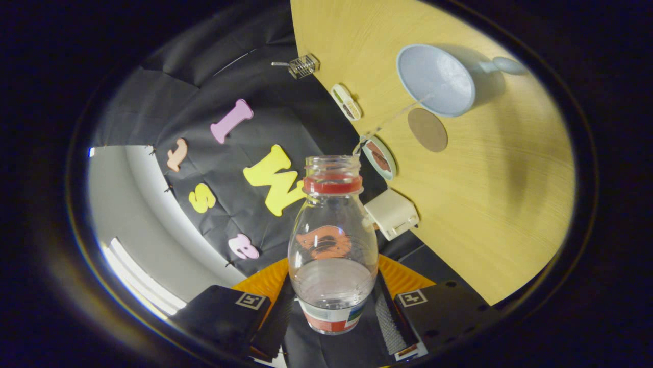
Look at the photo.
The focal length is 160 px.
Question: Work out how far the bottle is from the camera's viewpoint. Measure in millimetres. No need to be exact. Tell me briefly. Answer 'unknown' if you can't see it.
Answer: 87 mm or so.

